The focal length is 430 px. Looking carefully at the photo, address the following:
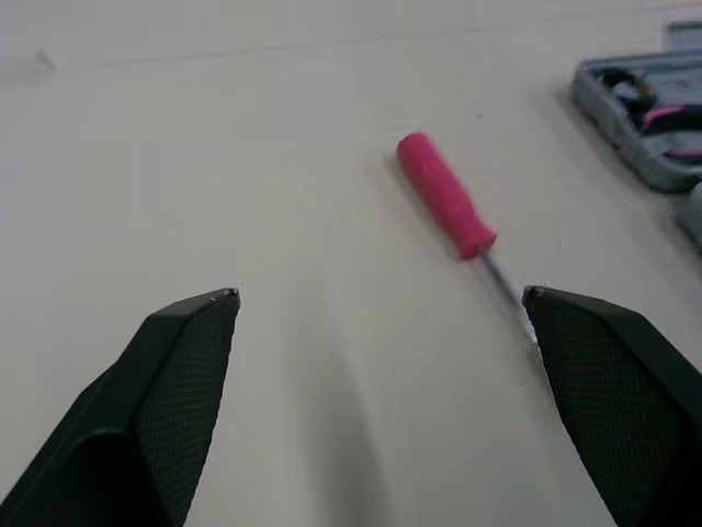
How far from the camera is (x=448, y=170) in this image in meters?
0.224

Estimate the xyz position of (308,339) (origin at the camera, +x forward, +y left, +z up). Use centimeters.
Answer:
(18.0, 1.9, -3.3)

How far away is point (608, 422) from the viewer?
7.1cm

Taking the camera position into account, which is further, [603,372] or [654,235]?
[654,235]

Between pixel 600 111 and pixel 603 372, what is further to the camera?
pixel 600 111

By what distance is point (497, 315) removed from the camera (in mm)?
187

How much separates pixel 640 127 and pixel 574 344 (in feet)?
0.772

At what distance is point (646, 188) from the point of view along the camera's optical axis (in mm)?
238

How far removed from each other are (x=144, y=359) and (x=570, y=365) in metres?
0.075

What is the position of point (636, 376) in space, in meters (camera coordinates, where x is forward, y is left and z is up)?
(0.063, -0.042, -0.017)

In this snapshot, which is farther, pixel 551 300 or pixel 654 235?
pixel 654 235

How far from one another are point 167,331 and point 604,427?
74 millimetres

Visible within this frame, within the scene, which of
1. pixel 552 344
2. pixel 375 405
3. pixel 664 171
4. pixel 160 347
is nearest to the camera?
pixel 160 347

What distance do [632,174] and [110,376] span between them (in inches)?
10.64

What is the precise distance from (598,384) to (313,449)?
10.9cm

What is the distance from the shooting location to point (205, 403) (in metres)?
0.079

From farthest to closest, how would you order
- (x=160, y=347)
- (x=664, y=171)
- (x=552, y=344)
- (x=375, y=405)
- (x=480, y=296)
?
(x=664, y=171)
(x=480, y=296)
(x=375, y=405)
(x=552, y=344)
(x=160, y=347)

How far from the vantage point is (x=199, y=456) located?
3.02 inches

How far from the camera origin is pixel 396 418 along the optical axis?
0.162 meters

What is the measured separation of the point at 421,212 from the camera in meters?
0.223

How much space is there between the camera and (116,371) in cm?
6.2

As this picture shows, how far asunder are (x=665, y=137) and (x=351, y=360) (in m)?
0.227

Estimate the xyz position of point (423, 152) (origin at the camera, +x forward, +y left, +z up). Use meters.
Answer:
(0.232, -0.038, 0.058)
